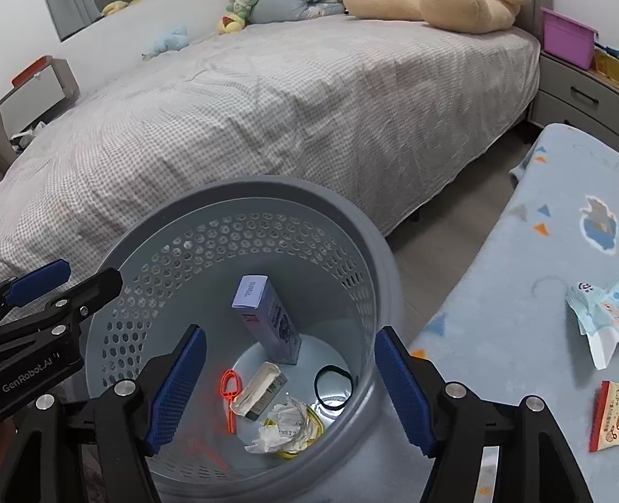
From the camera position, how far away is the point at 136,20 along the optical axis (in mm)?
1041

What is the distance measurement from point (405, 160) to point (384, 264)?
1.473 feet

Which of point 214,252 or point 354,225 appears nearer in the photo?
point 354,225

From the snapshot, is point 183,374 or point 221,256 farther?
point 221,256

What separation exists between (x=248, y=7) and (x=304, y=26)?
2.321 feet

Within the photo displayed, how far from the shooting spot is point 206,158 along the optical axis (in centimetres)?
33.4

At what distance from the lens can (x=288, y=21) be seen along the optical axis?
3.396 ft

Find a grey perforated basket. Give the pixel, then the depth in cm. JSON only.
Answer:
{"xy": [242, 191], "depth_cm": 26.5}

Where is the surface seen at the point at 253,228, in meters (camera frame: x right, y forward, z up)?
(-0.057, 0.296, 0.024)

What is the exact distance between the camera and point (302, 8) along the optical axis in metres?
0.964

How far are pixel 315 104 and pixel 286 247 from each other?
0.711 feet

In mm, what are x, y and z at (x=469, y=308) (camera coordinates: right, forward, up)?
(108, 176, -38)

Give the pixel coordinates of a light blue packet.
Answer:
(612, 312)

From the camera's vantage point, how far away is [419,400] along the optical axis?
0.075 meters

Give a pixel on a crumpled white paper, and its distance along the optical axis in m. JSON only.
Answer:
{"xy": [286, 428], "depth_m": 0.302}

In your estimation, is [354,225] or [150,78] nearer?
[354,225]

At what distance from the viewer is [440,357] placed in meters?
0.160

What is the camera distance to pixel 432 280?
27.01 inches

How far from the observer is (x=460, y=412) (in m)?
0.065

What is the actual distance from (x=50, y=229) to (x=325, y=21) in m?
1.051

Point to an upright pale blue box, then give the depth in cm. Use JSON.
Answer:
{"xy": [266, 312], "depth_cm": 32.2}
